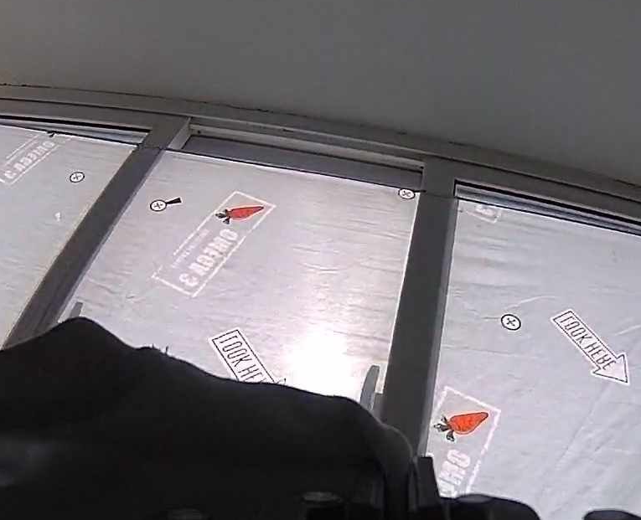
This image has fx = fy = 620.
### Tell me which of pixel (x=497, y=211) and pixel (x=159, y=113) is more distant from the lens. Tell me briefly.
Pixel (x=159, y=113) is farther.

### Tell me which of pixel (x=54, y=270) and pixel (x=426, y=134) is more distant from the lens. Tell me briefly.
Pixel (x=426, y=134) is farther.

### Please estimate how far pixel (x=576, y=217) lies from pixel (x=159, y=113). A rough figure will do. Tell me briefly.
Best guess: 770mm.

### Camera distance of pixel (x=602, y=112)? A rough figure will do. Tell me briefly.
About 958mm from the camera.

### How far away does pixel (x=337, y=13) sit from the point where this was shot? A rough figure will do. Tell me briefly.
Somewhere near 971mm.

### Along the viewing direction, how far away is pixel (x=576, y=217)? A rough figure will do. Tell me briefly.
Looks like 975mm.

### what is distance between pixel (x=54, y=270) and pixel (x=426, y=134)
A rough figure will do. Tell me briefly.
Estimated: 661mm.

